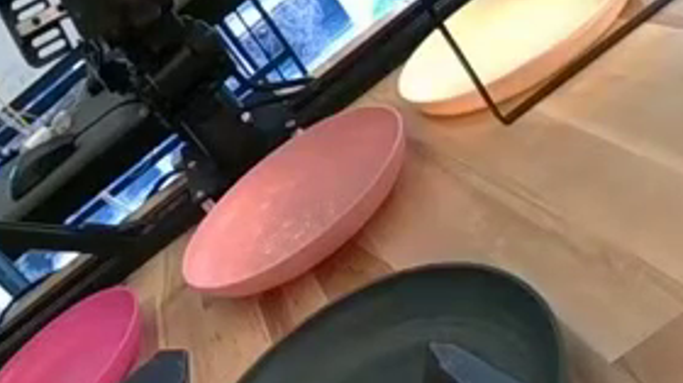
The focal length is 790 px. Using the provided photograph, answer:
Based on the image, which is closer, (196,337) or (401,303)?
(401,303)

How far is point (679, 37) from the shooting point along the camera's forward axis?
1.658 feet

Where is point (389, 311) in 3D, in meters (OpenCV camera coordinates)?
(0.023, 0.062, 0.413)

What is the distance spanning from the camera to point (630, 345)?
331 mm

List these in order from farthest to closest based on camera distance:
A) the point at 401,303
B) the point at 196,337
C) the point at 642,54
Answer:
the point at 196,337 > the point at 642,54 > the point at 401,303

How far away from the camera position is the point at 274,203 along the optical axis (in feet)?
2.185

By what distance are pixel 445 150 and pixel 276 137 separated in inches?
8.82

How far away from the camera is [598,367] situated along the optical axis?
33.1 centimetres

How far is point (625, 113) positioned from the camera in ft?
1.548

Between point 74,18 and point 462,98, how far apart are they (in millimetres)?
282

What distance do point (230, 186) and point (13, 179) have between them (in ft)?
1.927

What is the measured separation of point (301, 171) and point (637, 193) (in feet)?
1.060

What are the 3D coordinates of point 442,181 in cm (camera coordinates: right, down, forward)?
(6.4, -0.6, 53.4)

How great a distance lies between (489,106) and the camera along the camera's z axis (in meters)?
0.571

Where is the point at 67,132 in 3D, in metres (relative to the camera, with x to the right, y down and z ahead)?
(-0.425, -0.091, 1.190)

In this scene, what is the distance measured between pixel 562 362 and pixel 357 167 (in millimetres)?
325

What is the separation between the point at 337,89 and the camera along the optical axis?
78.0 centimetres

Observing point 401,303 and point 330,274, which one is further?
point 330,274

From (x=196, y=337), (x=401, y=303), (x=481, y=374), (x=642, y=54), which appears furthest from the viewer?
(x=196, y=337)

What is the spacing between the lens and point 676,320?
327mm

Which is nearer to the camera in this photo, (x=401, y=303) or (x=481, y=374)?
(x=481, y=374)

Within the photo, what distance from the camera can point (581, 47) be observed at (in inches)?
22.24

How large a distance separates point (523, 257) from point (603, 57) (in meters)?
0.186
